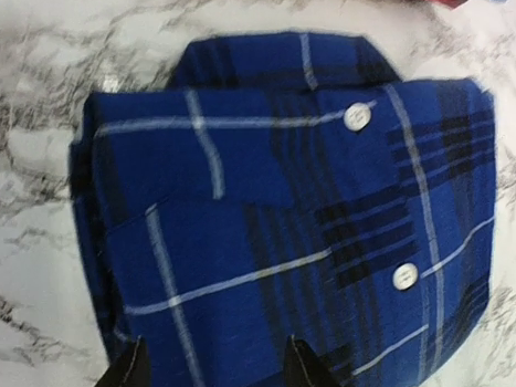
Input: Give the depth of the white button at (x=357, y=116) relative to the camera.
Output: 7.2 in
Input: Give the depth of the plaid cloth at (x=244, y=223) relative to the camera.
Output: 5.7 in
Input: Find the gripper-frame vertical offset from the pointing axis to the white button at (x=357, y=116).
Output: up 1.3 in
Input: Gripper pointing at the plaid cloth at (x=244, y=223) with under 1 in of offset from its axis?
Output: yes
